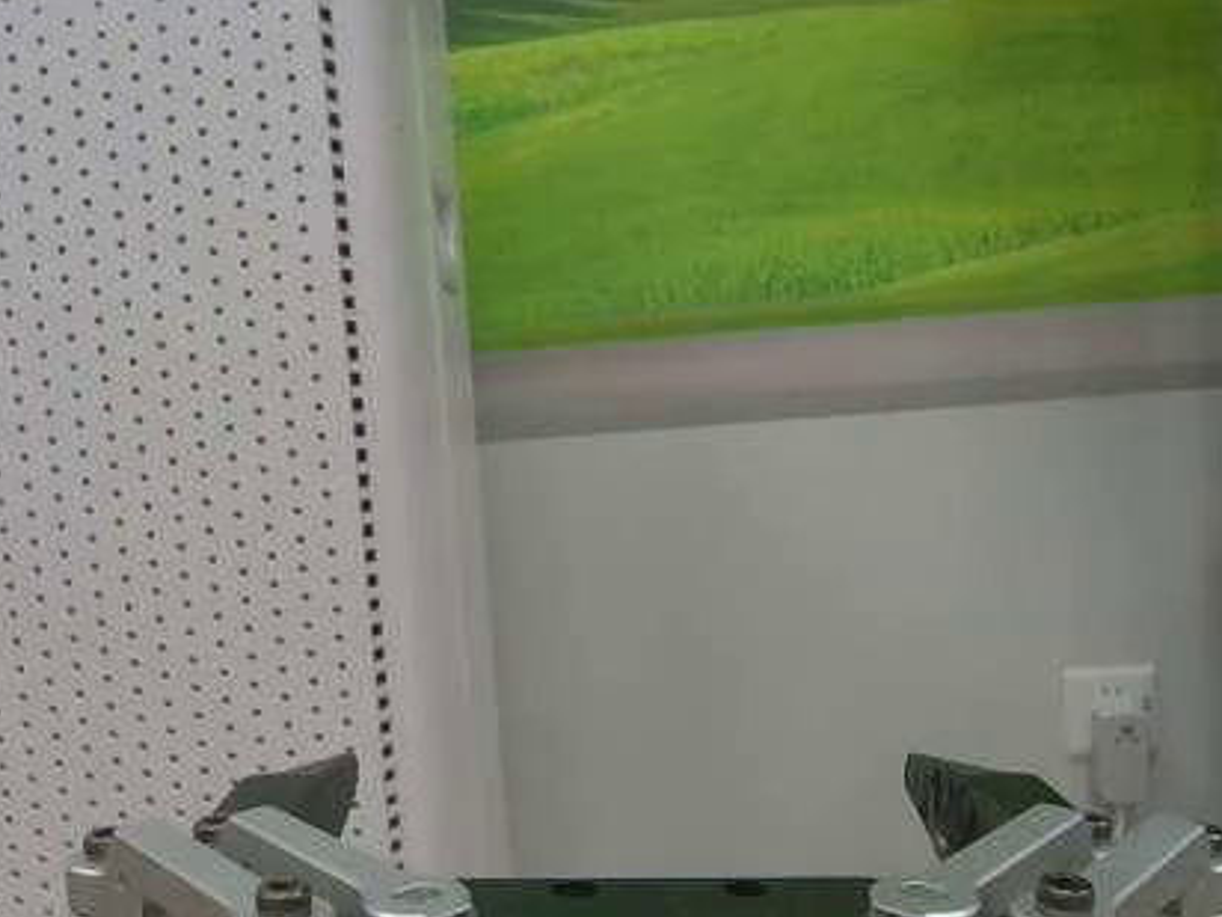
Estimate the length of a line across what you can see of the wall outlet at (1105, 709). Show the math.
Real size ~ 8.6 cm
Edge pixels: (1062, 713), (1156, 705)
Size in pixels = sqrt((1156 - 1062)**2 + (713 - 705)**2) = 94 px
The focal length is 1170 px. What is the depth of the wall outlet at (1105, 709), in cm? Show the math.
Distance = focal length * real size / size in pixels = 1170 * 8.6 / 94 = 107.0 cm
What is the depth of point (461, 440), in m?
0.833
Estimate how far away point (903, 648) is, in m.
1.097
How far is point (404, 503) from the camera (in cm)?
64.8
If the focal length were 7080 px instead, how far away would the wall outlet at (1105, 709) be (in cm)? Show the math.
Distance = focal length * real size / size in pixels = 7080 * 8.6 / 94 = 647.7 cm
